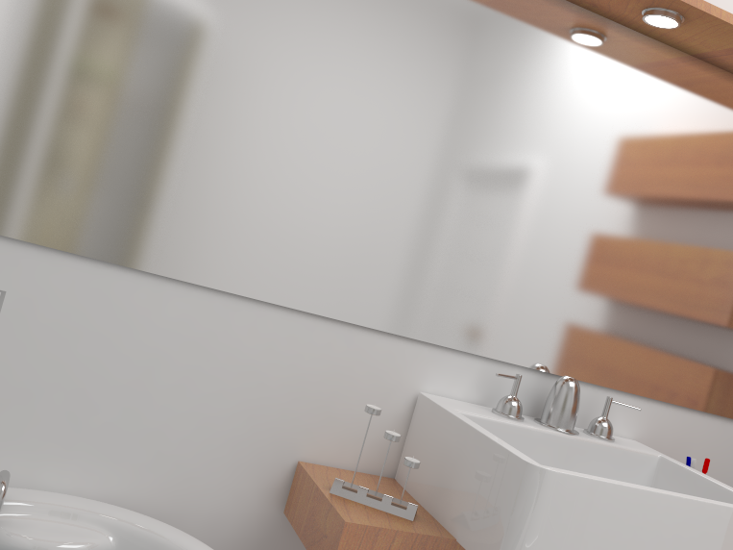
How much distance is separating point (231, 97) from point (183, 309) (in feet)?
1.52

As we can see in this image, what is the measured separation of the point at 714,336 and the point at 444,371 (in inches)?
31.4

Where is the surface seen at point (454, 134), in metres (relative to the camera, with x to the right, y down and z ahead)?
(0.21, -0.33, 1.98)

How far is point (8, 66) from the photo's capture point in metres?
1.66

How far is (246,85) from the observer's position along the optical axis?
5.94 feet

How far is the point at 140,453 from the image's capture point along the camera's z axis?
1.84 metres

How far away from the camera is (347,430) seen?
199 centimetres

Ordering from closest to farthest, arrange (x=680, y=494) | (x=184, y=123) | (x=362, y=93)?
(x=680, y=494), (x=184, y=123), (x=362, y=93)

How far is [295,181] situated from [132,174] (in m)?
0.35

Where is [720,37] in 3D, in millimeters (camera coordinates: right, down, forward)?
(837, -561, 1984)

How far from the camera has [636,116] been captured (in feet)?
7.02

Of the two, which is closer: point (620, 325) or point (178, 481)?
point (178, 481)

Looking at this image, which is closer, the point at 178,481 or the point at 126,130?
the point at 126,130

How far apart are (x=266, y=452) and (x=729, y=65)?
1.51 m

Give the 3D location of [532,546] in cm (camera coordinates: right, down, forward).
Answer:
(30, 49, 155)

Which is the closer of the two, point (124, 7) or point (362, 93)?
point (124, 7)

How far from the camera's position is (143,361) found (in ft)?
5.98

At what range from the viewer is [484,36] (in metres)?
1.98

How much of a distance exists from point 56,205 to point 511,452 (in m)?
1.02

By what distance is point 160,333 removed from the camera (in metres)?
1.83

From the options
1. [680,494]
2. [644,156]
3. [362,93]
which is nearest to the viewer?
[680,494]

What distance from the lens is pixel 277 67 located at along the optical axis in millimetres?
1829

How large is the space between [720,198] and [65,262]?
5.41ft
